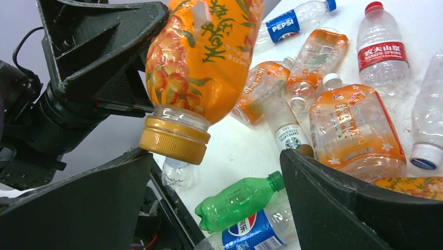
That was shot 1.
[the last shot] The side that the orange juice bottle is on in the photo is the right.
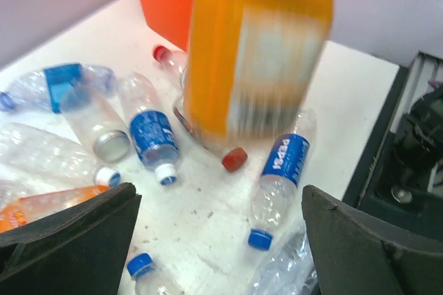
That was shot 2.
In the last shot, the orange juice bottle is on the left.
